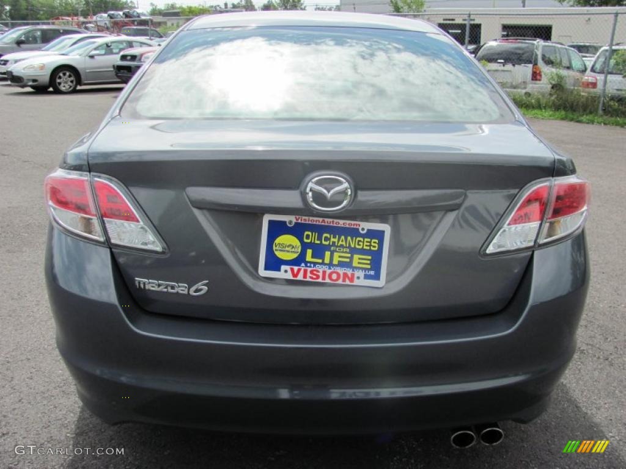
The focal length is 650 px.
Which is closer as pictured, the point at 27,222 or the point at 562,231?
the point at 562,231

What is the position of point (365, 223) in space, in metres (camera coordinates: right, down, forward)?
(0.15, -0.03, 1.89)

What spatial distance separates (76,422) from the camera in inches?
105

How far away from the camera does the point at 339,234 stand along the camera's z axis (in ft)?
6.22

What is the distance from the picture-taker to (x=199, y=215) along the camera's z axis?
6.23ft

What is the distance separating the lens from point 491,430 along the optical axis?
2.17m

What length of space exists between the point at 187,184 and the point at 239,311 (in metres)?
0.41

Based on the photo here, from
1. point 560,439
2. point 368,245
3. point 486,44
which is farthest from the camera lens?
point 486,44

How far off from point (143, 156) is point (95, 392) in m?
0.76

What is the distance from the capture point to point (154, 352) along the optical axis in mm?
1914

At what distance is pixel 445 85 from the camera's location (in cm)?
270

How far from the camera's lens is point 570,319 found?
2.07 metres

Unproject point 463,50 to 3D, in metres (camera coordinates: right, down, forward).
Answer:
(0.72, -0.88, 3.08)

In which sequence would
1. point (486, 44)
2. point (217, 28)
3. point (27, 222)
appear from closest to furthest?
point (217, 28) < point (27, 222) < point (486, 44)

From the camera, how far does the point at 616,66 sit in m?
12.7

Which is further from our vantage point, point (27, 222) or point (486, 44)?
point (486, 44)

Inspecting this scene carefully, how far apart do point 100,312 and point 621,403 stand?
2.27 m

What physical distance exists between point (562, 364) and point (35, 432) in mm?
2022

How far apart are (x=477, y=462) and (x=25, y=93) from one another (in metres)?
18.6

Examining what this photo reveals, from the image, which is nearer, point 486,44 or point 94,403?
point 94,403

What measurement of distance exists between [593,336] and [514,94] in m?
12.3

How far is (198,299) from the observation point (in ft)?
6.32

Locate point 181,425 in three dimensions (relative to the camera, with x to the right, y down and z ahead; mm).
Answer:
(-407, 594, 2002)
